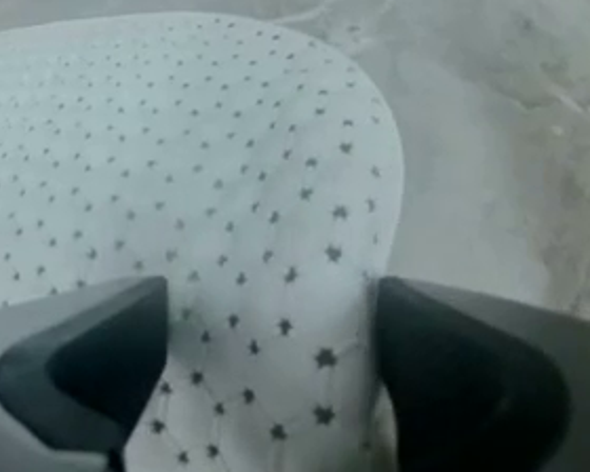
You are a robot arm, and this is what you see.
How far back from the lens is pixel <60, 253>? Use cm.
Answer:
About 12.6 cm from the camera.
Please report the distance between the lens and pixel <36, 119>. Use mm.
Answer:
It's 155 mm away.
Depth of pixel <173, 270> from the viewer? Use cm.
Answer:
It's roughly 12.8 cm from the lens.
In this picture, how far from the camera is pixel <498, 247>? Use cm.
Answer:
12.5 cm or so.
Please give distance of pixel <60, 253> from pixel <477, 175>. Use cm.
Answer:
Straight line: 19.1 cm.
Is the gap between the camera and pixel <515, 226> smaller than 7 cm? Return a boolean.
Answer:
false
